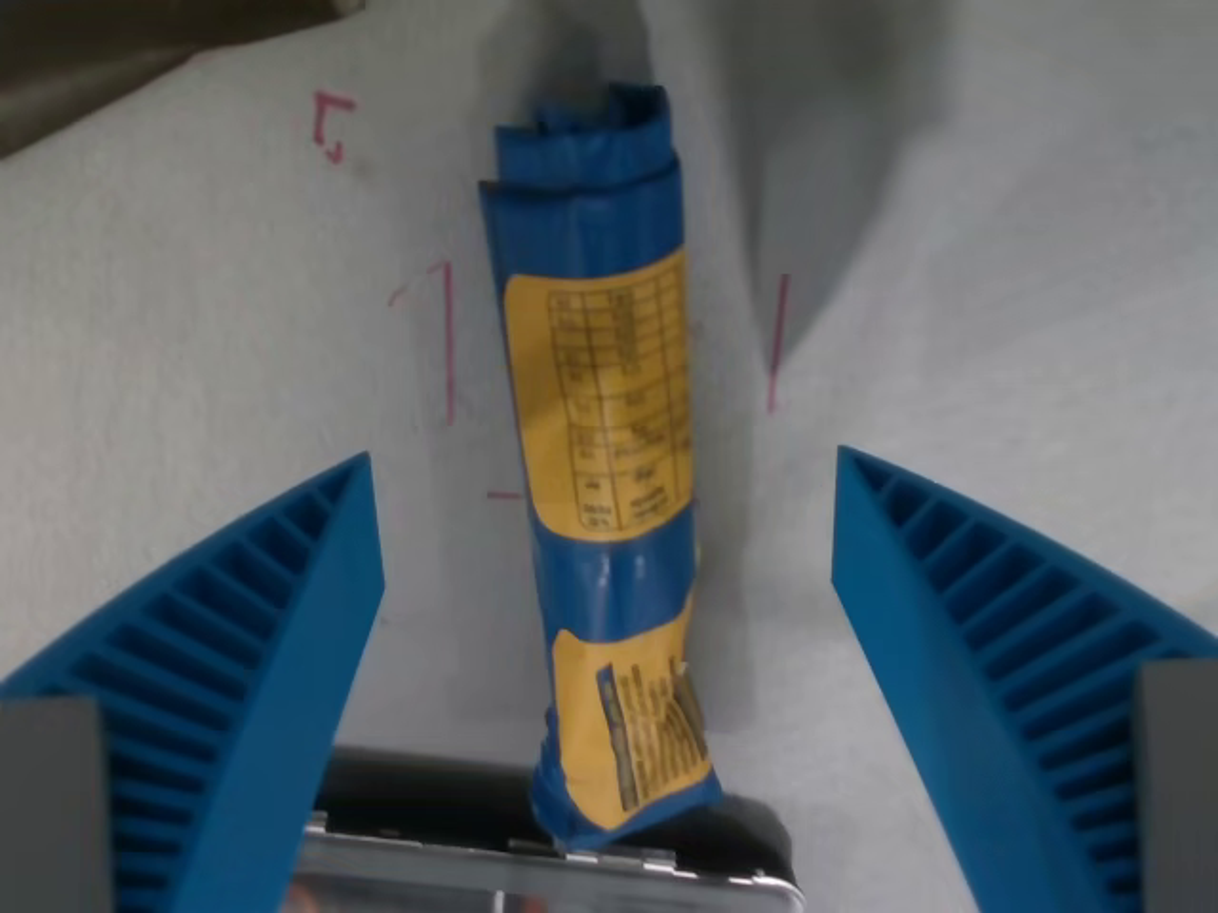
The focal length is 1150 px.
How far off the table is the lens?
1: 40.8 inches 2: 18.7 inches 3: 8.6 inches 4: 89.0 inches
3: 8.6 inches
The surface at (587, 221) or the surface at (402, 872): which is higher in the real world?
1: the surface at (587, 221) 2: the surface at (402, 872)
1: the surface at (587, 221)
